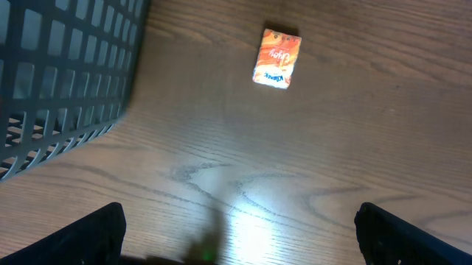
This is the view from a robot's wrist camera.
Q1. Is the orange packet right of the gripper or left of it?
A1. Right

Q2. Find the gripper-frame vertical offset from the pointing axis to the orange packet. I need it in millimeters.
A2. Up 31 millimeters

Q3. Along the viewing direction, how far away is the orange packet, in millimeters?
A3. 334 millimeters

